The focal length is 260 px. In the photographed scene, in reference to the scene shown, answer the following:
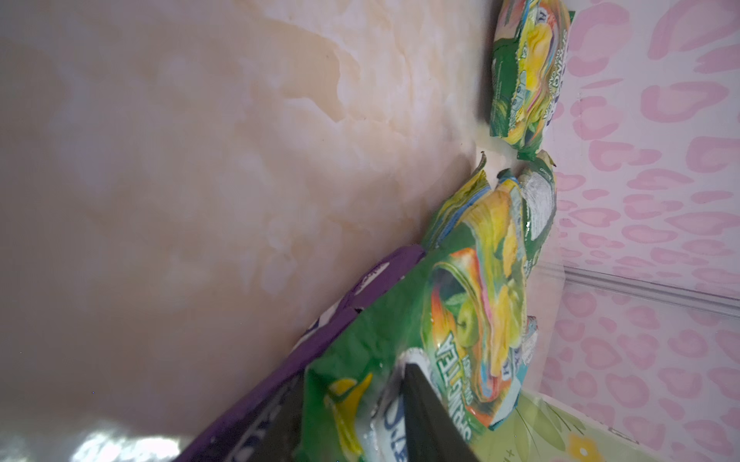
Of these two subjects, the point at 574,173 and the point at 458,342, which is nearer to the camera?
the point at 458,342

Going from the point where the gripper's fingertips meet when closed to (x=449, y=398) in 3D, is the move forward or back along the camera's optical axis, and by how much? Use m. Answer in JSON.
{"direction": "forward", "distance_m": 0.024}

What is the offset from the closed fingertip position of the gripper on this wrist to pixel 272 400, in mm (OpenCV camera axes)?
(-26, -2, -15)

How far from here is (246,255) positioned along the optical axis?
98 mm

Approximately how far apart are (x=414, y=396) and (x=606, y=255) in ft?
2.551

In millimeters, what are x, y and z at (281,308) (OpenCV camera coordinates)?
(-34, 31, 112)

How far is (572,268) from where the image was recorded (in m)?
0.731

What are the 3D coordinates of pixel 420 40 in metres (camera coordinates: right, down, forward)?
(0.035, -0.105, 0.152)

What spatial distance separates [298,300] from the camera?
11.7 centimetres

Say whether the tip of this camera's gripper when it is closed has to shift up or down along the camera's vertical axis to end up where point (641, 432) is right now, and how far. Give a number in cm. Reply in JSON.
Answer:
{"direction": "down", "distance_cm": 36.3}

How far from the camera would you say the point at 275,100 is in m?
0.098

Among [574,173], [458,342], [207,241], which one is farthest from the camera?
[574,173]

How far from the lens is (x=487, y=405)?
14.7cm

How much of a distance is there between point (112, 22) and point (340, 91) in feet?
0.249

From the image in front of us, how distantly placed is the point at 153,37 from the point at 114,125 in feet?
0.084

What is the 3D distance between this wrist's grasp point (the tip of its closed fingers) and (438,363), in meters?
0.037

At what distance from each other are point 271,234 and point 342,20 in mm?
93

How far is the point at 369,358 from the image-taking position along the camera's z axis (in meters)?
0.084

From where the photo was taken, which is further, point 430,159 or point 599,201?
point 599,201

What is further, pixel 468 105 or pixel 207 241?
pixel 468 105

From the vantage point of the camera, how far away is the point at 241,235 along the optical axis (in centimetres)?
9.6

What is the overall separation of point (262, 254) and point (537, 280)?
0.518m

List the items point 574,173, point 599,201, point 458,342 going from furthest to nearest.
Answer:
point 599,201
point 574,173
point 458,342

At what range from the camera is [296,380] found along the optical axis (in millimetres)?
81

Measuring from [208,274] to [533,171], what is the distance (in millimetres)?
333

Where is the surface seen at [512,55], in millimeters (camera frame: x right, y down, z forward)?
(111, -120, 189)

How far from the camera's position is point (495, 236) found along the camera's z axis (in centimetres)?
12.8
